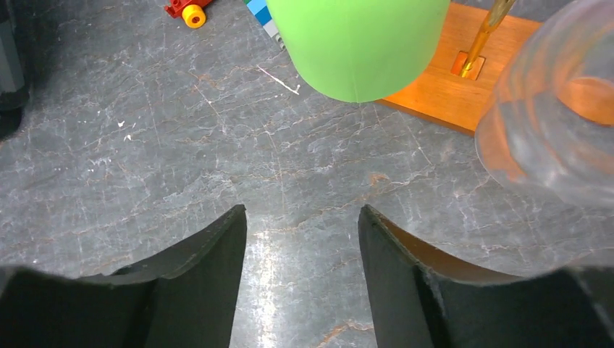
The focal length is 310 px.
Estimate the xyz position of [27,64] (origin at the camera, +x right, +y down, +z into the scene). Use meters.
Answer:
(-0.442, -0.175, 0.493)

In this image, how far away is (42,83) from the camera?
0.479 meters

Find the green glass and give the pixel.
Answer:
(358, 44)

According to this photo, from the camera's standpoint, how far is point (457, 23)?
1.025ft

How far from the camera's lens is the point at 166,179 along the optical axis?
0.398m

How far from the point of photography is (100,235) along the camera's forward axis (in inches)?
16.22

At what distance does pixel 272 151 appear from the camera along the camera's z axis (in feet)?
1.201

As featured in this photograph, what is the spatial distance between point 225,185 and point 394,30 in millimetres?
300

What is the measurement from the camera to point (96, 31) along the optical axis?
18.32 inches

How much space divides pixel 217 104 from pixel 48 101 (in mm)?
291

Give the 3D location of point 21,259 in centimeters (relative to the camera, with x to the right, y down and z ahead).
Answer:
(-40.4, 11.9, 44.1)

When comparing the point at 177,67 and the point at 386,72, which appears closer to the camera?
the point at 386,72

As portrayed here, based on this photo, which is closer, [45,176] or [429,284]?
[429,284]

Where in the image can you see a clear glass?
(550, 124)

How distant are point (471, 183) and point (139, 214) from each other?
392 millimetres

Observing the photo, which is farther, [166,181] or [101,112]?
[101,112]

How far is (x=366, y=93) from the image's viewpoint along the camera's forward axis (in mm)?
155

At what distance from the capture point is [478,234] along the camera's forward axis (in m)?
0.301
